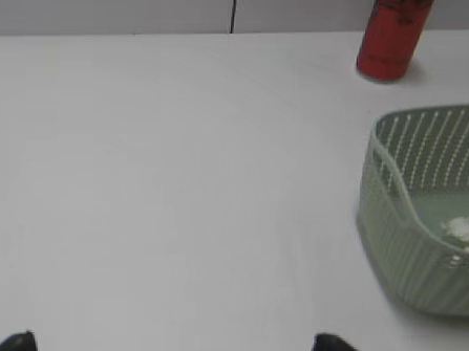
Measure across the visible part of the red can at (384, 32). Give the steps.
Real size: about 5.6 cm
Edges: (367, 27), (415, 43)
Apparent size = sqrt((415 - 367)^2 + (43 - 27)^2) = 51 px
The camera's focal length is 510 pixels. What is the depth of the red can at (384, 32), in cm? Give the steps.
Distance = focal length * real size / apparent size = 510 * 5.6 / 51 = 56.0 cm
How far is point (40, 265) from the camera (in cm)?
42.9
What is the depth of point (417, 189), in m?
0.49
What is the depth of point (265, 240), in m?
0.45
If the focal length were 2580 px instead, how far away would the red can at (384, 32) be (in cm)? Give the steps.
Distance = focal length * real size / apparent size = 2580 * 5.6 / 51 = 283.3 cm
